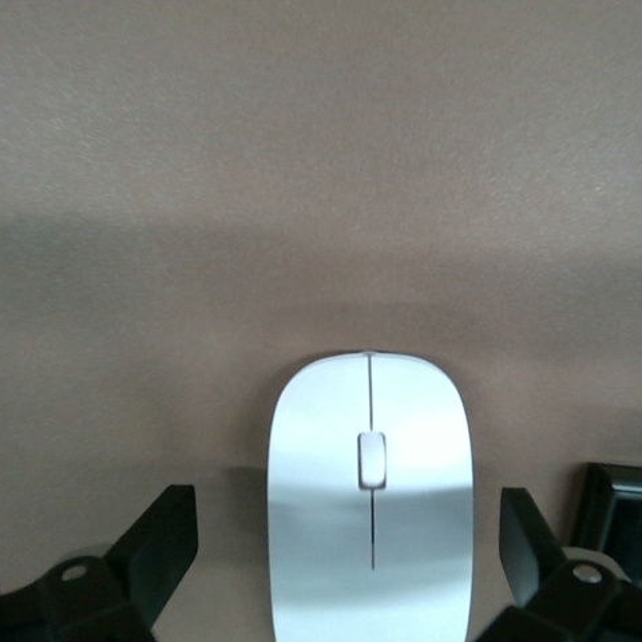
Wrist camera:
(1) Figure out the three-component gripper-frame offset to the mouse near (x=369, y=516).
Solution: 0.7 centimeters to the right, 1.6 centimeters up, 3.0 centimeters back
